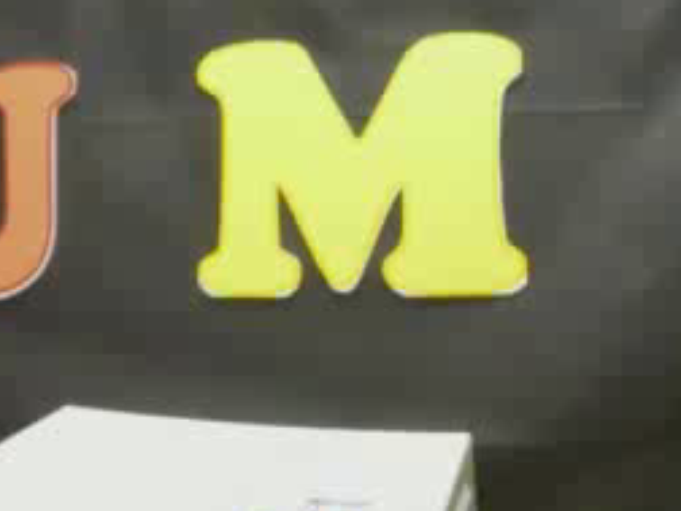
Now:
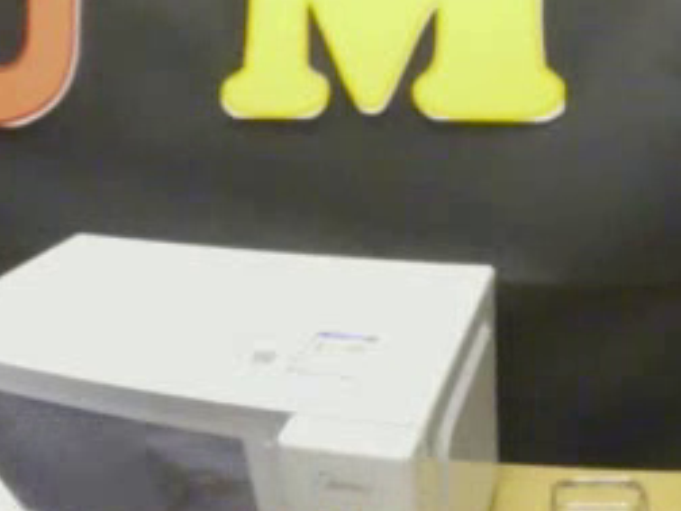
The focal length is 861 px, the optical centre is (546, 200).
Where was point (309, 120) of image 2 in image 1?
[284, 298]
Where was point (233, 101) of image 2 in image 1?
[210, 280]
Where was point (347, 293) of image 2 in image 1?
[332, 462]
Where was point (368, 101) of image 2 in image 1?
[340, 280]
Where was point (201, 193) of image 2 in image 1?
[183, 368]
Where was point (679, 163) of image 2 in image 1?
[640, 327]
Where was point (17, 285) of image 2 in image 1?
[8, 455]
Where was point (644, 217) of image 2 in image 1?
[610, 375]
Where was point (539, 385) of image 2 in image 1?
out of view
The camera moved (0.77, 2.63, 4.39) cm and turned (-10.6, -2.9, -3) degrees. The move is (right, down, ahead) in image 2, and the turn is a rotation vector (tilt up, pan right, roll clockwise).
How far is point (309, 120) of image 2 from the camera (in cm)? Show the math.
Match in image 1: (284, 298)
Lens distortion: too large to triangulate
Estimated depth ≈ 87.0 cm
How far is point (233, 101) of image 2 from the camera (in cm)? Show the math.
Match in image 1: (210, 280)
Lens distortion: too large to triangulate
Estimated depth ≈ 86.1 cm
